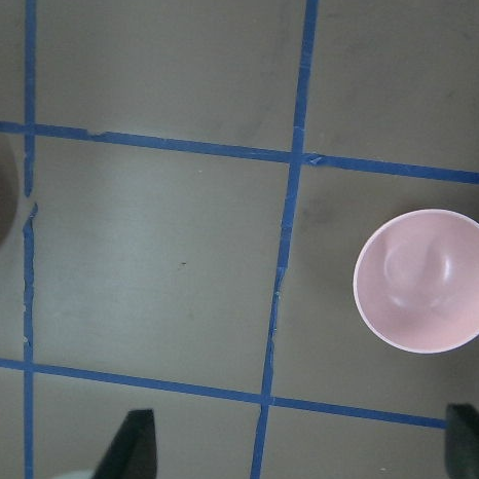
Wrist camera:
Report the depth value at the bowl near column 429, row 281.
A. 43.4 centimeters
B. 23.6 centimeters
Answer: A
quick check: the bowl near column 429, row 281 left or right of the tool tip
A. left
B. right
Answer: B
